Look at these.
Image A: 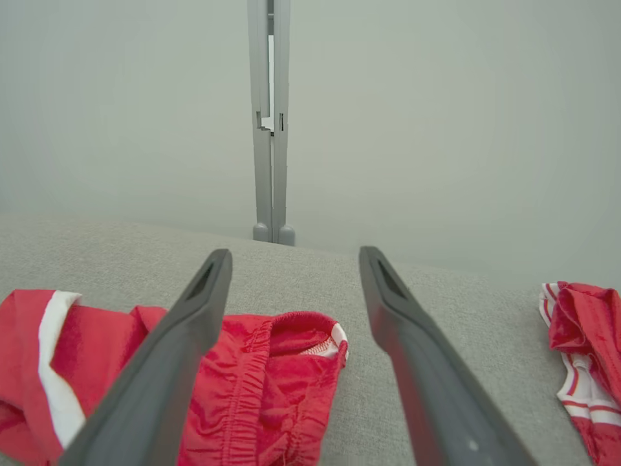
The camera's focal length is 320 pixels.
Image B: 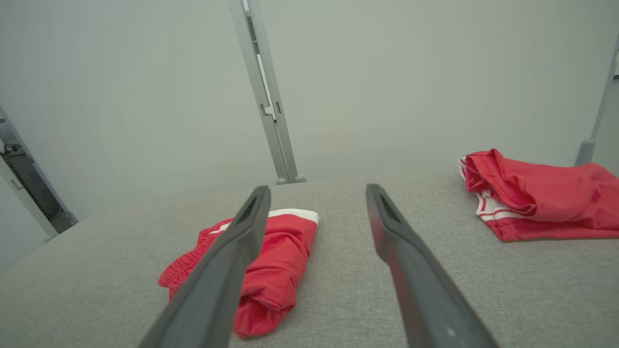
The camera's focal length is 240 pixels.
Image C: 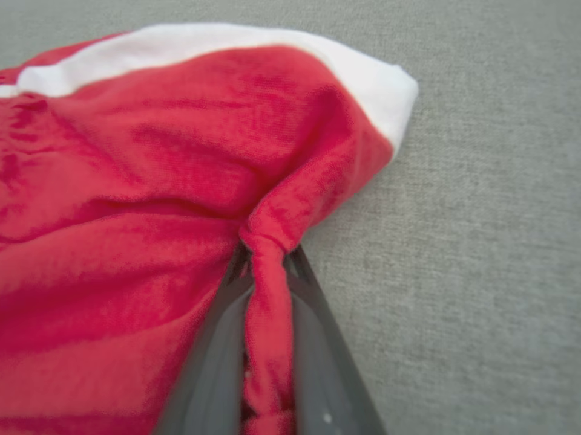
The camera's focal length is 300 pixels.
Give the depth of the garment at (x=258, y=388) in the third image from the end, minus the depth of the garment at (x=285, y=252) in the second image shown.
-2.5 inches
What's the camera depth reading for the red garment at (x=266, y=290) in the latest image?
2.8 inches
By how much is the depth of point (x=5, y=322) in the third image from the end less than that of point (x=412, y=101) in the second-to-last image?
19.2 inches
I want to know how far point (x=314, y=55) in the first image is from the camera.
23.7 inches
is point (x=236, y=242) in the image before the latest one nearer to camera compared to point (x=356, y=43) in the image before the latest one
yep
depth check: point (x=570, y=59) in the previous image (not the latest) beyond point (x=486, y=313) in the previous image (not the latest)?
yep
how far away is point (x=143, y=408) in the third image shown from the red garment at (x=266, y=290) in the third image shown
1.7 inches
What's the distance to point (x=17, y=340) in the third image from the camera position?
3.0 inches
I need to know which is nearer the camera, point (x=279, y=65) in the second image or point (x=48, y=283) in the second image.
point (x=48, y=283) in the second image
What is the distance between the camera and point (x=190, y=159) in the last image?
3.2 inches
